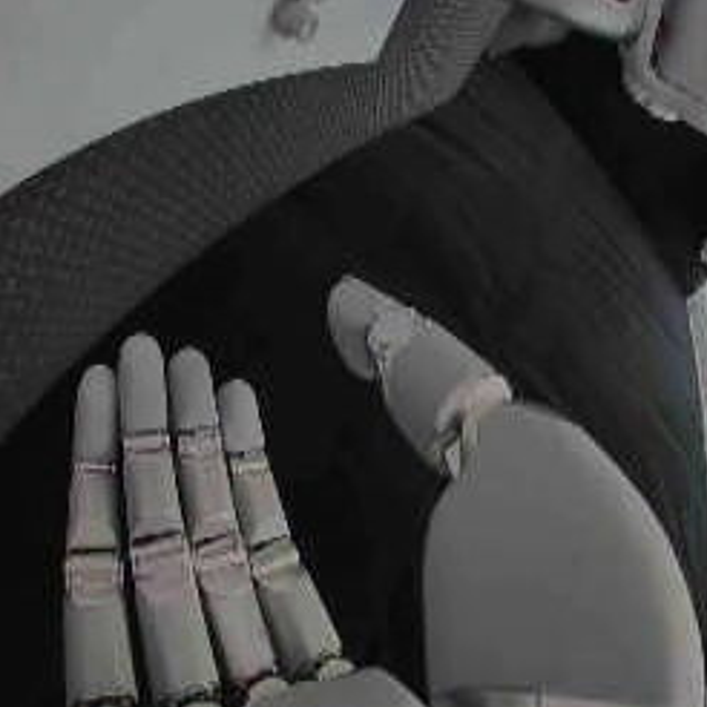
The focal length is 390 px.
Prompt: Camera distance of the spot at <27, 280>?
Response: 147 mm

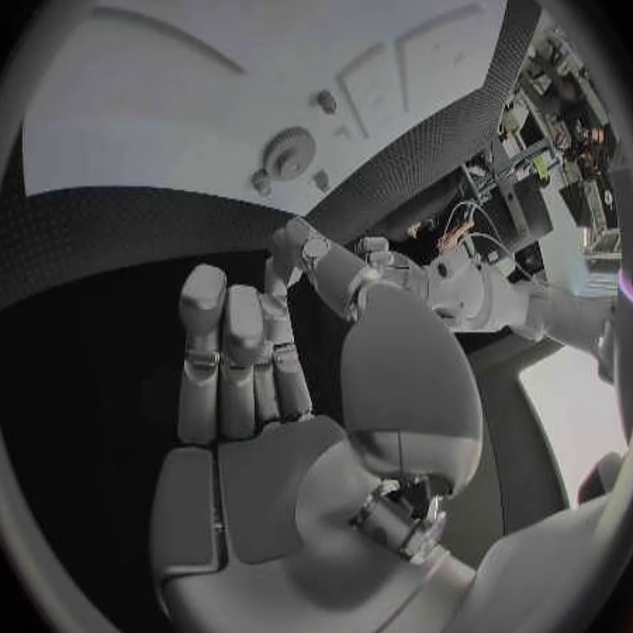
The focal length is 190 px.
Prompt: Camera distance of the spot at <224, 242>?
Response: 283 mm

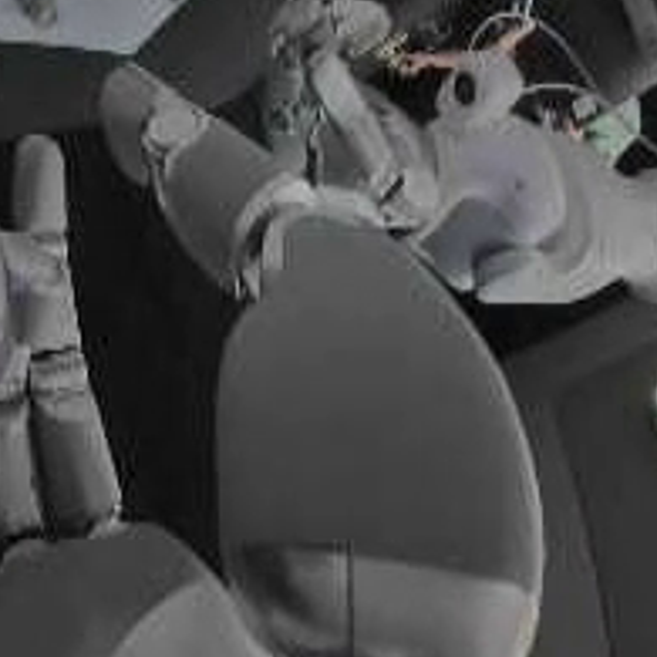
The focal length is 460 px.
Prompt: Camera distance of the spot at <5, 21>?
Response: 173 mm

